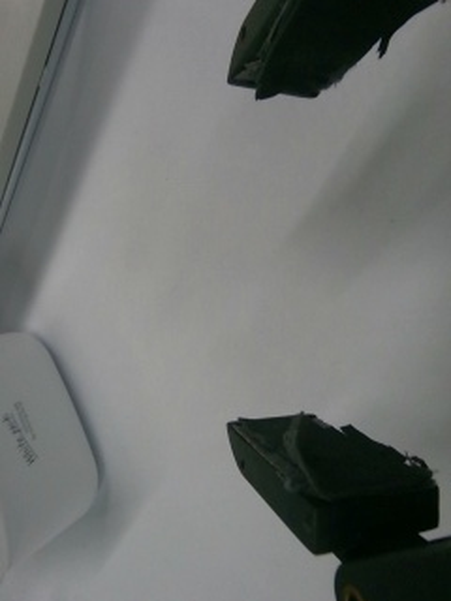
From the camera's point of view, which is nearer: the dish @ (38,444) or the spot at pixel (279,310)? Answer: The spot at pixel (279,310).
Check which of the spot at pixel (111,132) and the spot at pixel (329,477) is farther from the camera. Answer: The spot at pixel (111,132).
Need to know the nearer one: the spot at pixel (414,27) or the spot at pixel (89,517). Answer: The spot at pixel (414,27).
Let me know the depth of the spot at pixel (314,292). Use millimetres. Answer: 147 mm.
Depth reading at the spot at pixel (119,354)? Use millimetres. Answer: 200 mm.
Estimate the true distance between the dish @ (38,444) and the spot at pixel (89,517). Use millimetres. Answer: 65 mm.
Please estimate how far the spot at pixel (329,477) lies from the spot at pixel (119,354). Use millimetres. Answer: 149 mm.
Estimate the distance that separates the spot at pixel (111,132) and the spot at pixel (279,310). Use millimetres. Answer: 113 mm.
